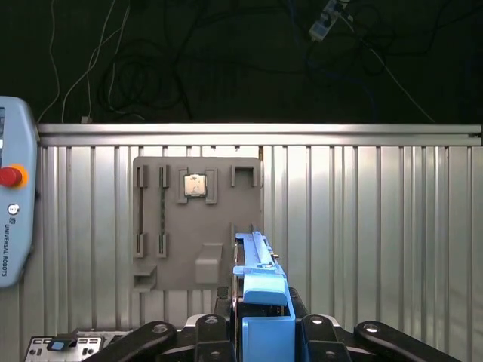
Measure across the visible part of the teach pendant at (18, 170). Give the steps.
Physical size ≈ 27.9 cm
Endpoints: (18, 99), (18, 279)
Apparent size = 279 − 99 = 180 px
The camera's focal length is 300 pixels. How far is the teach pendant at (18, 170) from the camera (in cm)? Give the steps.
Depth = focal length × physical size / apparent size = 300 × 27.9 / 180 = 46.5 cm
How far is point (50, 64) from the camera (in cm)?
129.2
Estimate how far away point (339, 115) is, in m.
1.327
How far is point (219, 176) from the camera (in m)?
0.484
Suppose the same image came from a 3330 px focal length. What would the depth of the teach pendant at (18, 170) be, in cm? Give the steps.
Depth = focal length × physical size / apparent size = 3330 × 27.9 / 180 = 516.1 cm
